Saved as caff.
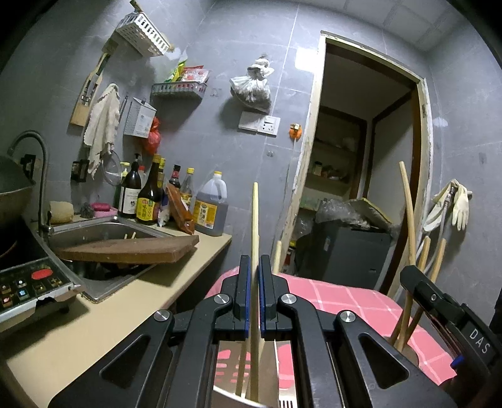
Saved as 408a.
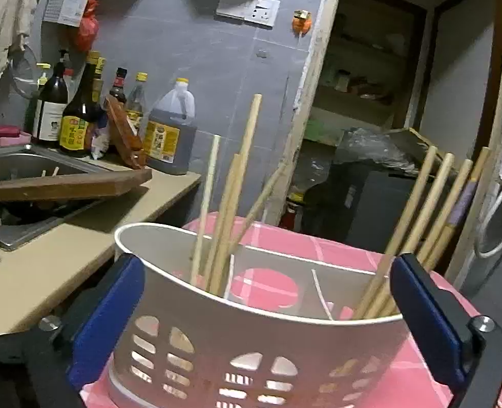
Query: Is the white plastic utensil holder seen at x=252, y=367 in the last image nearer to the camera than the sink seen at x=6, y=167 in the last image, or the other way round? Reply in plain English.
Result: The white plastic utensil holder is closer to the camera.
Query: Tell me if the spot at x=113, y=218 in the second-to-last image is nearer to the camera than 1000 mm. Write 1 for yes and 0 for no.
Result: 1
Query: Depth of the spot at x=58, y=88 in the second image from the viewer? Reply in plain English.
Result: Looks like 671 mm.
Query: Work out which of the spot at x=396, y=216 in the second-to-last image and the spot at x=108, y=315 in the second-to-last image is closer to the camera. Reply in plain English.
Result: That would be the spot at x=108, y=315 in the second-to-last image.
